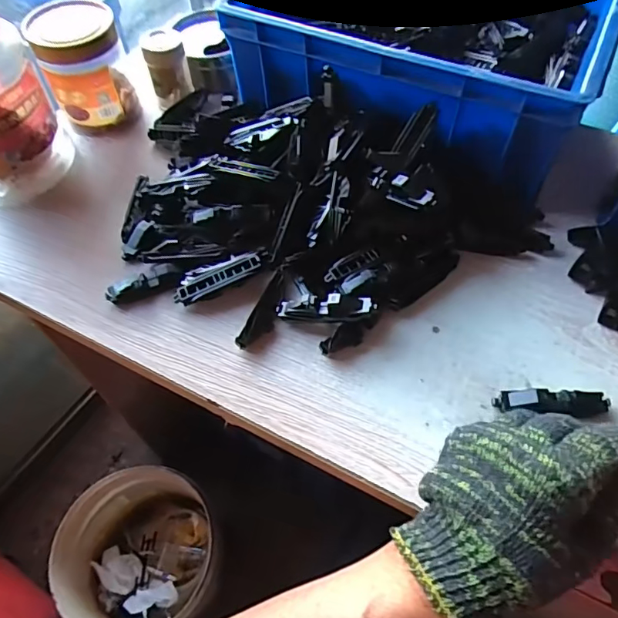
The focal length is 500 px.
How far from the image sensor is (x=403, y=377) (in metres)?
0.395

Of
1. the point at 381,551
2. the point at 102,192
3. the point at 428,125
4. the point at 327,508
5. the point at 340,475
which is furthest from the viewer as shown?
the point at 327,508

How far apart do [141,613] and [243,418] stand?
2.254ft

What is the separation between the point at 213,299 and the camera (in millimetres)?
433

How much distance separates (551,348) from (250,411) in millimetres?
247

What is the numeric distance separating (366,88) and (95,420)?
96.6 cm

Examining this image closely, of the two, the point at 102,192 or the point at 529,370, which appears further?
the point at 102,192

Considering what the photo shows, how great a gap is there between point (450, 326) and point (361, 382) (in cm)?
9.2

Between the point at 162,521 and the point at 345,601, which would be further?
the point at 162,521

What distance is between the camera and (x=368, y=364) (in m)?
0.401

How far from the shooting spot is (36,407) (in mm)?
1313

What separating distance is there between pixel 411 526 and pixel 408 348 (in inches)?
5.55

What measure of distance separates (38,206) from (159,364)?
0.255 meters

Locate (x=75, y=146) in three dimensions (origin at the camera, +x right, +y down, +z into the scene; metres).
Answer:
(-0.257, -0.180, 0.549)

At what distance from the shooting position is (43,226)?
1.688 feet

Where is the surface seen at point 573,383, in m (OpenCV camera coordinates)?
(0.206, 0.058, 0.387)

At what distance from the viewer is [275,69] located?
0.488 meters

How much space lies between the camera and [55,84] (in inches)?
20.35

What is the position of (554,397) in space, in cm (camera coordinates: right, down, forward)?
(18.1, 6.5, 36.6)

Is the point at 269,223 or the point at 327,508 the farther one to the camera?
the point at 327,508

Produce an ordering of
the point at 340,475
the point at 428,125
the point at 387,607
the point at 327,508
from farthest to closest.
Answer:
the point at 327,508 > the point at 428,125 > the point at 340,475 > the point at 387,607

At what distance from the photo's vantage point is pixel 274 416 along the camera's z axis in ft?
1.246

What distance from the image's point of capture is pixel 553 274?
442 millimetres
